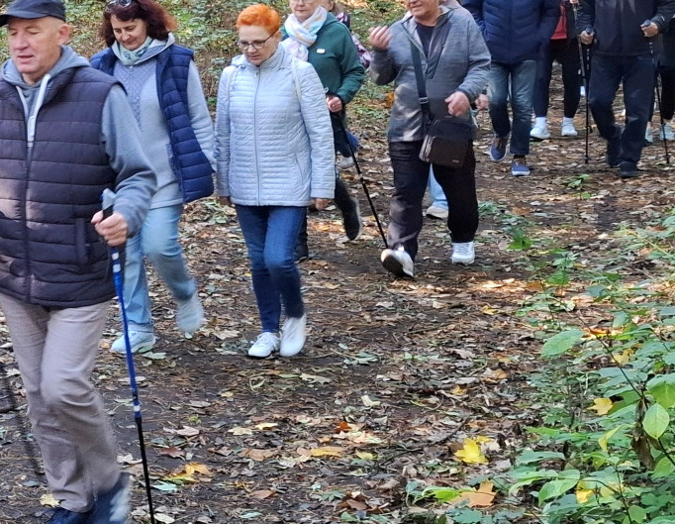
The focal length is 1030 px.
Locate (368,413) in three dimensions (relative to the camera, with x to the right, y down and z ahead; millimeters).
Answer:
(184, 895, 6172)

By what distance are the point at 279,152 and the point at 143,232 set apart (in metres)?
1.00

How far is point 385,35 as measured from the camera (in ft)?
24.9

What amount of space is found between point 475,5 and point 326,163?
17.9 ft

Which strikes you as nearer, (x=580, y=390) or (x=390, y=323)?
(x=580, y=390)

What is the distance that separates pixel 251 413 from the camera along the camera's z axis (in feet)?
20.3

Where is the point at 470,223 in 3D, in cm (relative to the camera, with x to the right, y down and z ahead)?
(111, -32, 862)

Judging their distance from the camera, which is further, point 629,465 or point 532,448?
point 532,448

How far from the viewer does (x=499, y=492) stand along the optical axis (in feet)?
16.1

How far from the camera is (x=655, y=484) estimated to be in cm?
431

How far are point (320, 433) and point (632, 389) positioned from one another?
2.11m

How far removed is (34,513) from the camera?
16.3 ft

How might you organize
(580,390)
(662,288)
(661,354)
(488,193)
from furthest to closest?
(488,193)
(662,288)
(580,390)
(661,354)

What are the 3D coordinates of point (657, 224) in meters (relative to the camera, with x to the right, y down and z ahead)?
(2.82, -0.33, 9.14)

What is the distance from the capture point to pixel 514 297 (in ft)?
26.4

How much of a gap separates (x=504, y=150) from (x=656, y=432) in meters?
8.83

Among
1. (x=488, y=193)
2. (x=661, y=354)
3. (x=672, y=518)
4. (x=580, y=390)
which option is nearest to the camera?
(x=672, y=518)

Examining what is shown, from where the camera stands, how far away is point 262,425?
19.7ft

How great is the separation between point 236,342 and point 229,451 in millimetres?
1660

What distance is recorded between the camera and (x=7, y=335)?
7.39m

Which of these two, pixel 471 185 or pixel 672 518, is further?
pixel 471 185

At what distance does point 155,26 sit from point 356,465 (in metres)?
2.90

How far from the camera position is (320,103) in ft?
21.4
